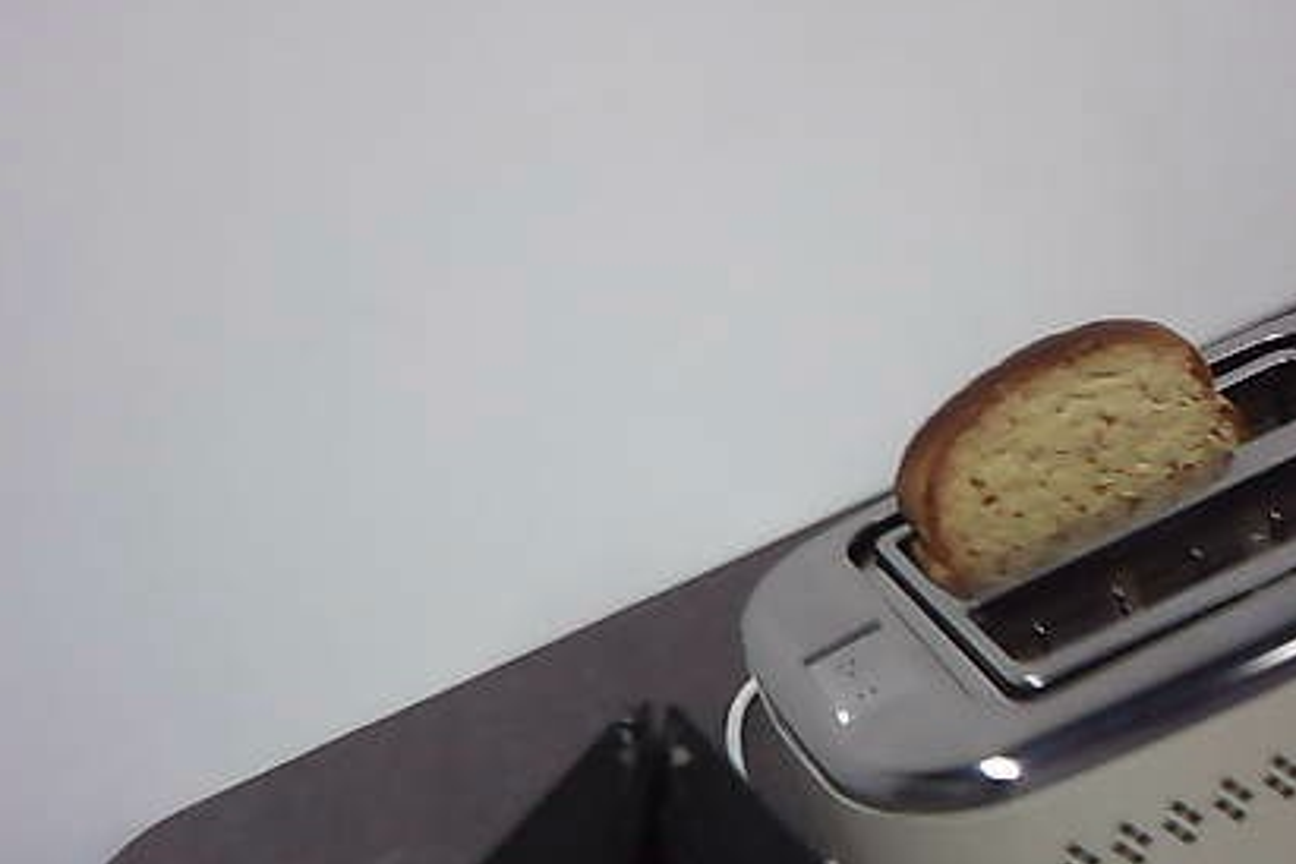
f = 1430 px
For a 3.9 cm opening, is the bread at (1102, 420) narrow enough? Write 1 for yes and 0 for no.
0

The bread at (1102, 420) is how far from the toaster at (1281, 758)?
11.6 cm

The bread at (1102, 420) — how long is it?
10.0 cm

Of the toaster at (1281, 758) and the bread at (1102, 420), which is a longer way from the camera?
the bread

